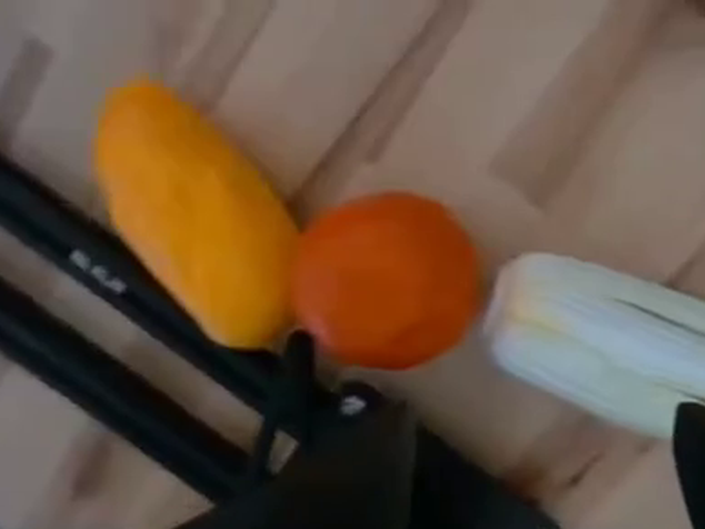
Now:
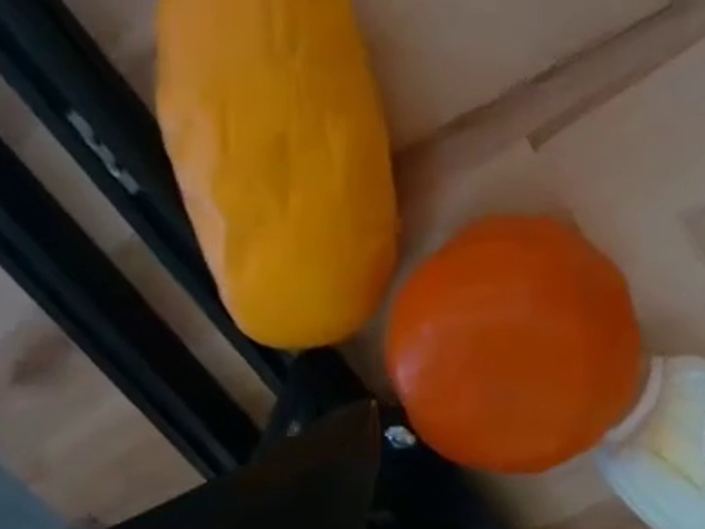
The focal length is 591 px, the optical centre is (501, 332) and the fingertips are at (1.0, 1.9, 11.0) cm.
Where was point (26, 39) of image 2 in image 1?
[39, 216]
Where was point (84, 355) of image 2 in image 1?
[126, 444]
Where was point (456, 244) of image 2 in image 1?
[322, 220]
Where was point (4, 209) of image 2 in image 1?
[44, 340]
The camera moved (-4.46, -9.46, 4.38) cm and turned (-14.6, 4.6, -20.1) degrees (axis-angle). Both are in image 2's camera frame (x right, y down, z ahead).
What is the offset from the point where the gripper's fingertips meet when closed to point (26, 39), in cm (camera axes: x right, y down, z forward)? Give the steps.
In image 1: (39, 216)
Lens distortion: small
Corrected for the turn = (39, 216) rotated by (14.6, -4.6, 20.1) degrees = (1, -167)
Parallax in y = -167 - 39 = -206 px
Pixels from centre = -167 - 332 = -499 px
Depth = (focal length · move down - pixels from centre · move ahead) / parallax = (591 · (-9.46) - (-499) · 4.38) / (-206) = (-5590.86 - (-2185.62)) / (-206) = -3405.24 / (-206) = 16.5 cm
Right of the camera ≈ -13.5 cm
Down from the camera ≈ -8.3 cm
From the fingertips = (right, down, depth) - fingertips = (-13.5, -8.3, 16.5) - (1.0, 1.9, 11.0) = (-14.5, -10.2, 5.5) cm
If I closed now, would that point be between the fingertips? no
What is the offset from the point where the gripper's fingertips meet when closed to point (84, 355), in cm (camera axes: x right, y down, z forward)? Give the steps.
In image 1: (126, 444)
Lens distortion: small
Corrected for the turn = (126, 444) rotated by (14.6, -4.6, 20.1) degrees = (61, 143)
Parallax in y = 143 - 355 = -212 px
Pixels from centre = 143 - 332 = -189 px
Depth = (focal length · move down - pixels from centre · move ahead) / parallax = (591 · (-9.46) - (-189) · 4.38) / (-212) = (-5590.86 - (-827.82)) / (-212) = -4763.04 / (-212) = 22.5 cm
Right of the camera ≈ -16.1 cm
Down from the camera ≈ 0.9 cm
From the fingertips = (right, down, depth) - fingertips = (-16.1, 0.9, 22.5) - (1.0, 1.9, 11.0) = (-17.1, -1.0, 11.5) cm
If I closed now, would that point be between the fingertips? no
